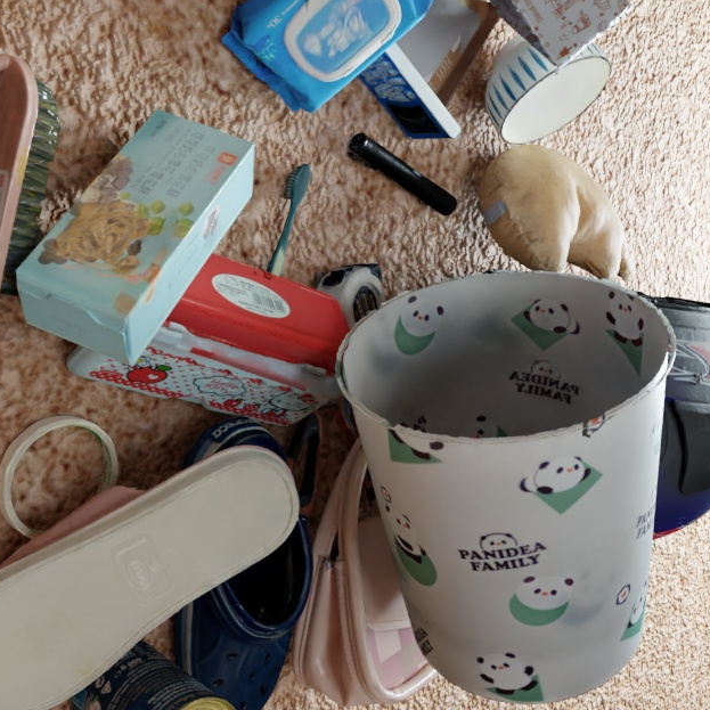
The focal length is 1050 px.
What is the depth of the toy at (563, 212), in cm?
100.4
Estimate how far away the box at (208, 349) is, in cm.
75.6
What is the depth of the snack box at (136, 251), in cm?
65.9
